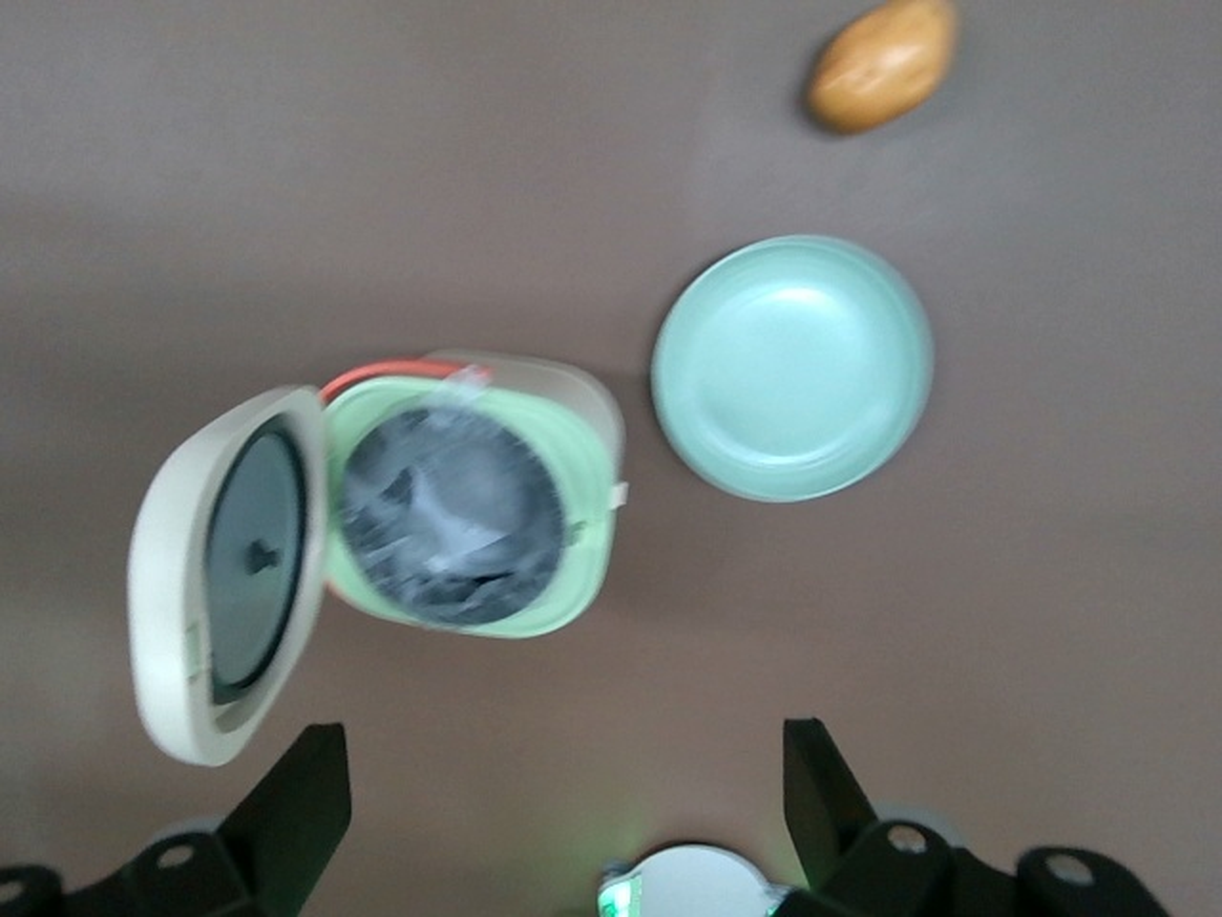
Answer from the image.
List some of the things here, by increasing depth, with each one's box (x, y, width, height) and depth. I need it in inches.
white round device: [128, 388, 199, 378], 13.6 in
brown potato: [808, 0, 149, 134], 18.0 in
light blue plate: [653, 237, 279, 265], 22.3 in

